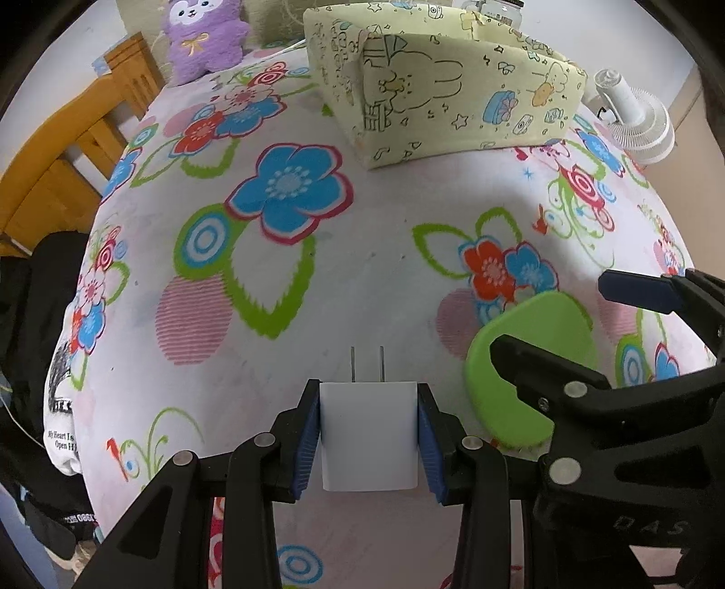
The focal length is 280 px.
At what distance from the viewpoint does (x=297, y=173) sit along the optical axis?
17.1 cm

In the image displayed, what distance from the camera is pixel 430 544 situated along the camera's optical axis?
10.6 cm

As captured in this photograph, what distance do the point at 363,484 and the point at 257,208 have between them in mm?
166

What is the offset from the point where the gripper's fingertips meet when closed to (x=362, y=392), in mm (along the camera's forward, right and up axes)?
(-27, -1, 6)

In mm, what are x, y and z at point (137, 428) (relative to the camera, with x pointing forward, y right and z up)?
(118, -140, -69)

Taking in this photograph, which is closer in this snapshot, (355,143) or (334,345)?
(334,345)

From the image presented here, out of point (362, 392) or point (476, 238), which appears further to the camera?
point (476, 238)

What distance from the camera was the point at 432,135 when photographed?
0.150 metres

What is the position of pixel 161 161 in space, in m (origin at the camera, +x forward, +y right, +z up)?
(0.185, -0.200, 0.152)

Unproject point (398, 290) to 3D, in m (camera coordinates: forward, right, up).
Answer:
(0.145, 0.017, 0.014)

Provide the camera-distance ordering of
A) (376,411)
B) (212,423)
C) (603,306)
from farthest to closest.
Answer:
(603,306), (212,423), (376,411)

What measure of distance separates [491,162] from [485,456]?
20.7 centimetres

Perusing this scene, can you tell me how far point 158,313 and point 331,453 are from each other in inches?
5.35

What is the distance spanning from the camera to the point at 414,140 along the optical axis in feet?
0.497

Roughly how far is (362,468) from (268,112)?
0.286 m

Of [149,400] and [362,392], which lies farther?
[149,400]

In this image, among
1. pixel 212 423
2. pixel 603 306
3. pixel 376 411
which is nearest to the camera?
pixel 376 411

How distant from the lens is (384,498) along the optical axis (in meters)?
0.115

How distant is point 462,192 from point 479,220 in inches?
0.96

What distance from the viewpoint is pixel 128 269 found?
0.150 m

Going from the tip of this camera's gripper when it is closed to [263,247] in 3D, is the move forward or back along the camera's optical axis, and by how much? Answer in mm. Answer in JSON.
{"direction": "forward", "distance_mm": 22}

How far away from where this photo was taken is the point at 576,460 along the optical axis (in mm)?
43

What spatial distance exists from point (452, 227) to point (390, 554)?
19.0 centimetres

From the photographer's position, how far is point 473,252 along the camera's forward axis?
0.503ft

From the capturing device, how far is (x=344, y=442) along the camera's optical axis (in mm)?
100

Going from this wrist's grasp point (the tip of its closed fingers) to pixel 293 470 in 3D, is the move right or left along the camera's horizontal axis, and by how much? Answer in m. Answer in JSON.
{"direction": "left", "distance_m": 0.019}

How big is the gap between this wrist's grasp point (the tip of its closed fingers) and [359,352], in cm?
1.8
